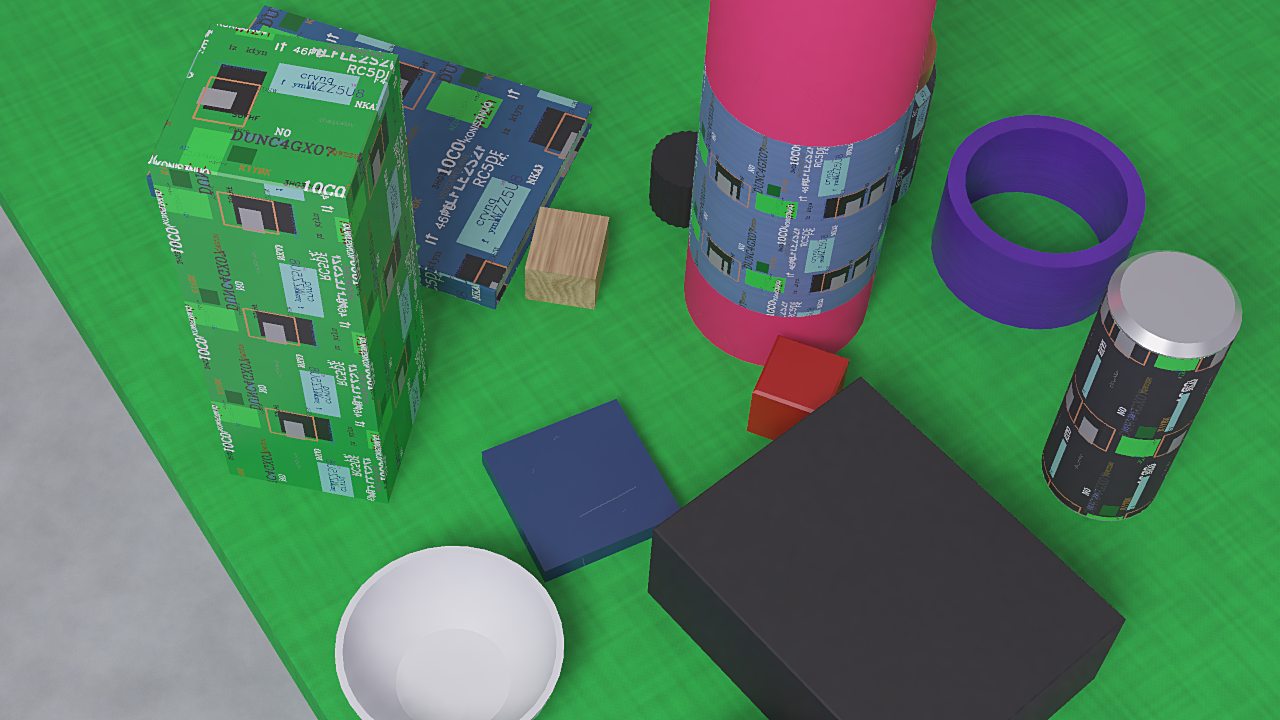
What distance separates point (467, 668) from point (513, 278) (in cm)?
20.6

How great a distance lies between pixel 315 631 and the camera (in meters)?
0.808

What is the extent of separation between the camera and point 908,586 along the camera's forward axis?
0.767 meters

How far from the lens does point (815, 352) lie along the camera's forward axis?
0.858 meters

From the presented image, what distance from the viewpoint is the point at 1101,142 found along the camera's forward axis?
916 millimetres

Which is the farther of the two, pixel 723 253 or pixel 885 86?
pixel 723 253

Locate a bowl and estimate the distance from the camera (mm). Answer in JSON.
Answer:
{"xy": [450, 639], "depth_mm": 804}

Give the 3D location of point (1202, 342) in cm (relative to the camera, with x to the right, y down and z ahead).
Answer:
(21.7, -0.7, 74.5)

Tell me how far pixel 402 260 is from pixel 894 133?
0.676ft

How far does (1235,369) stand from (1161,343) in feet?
0.577

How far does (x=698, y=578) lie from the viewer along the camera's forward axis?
0.769m

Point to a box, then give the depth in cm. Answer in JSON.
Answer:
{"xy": [875, 581], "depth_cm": 76.8}

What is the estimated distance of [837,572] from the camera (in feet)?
2.526

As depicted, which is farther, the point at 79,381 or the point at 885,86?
the point at 79,381

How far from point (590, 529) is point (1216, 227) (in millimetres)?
357

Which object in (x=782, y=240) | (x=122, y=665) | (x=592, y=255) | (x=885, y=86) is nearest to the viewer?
(x=885, y=86)

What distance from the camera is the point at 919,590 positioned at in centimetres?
76.7

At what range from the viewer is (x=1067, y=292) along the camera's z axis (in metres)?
0.889

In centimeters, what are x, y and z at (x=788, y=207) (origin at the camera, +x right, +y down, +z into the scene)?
(6.2, -6.3, 79.8)
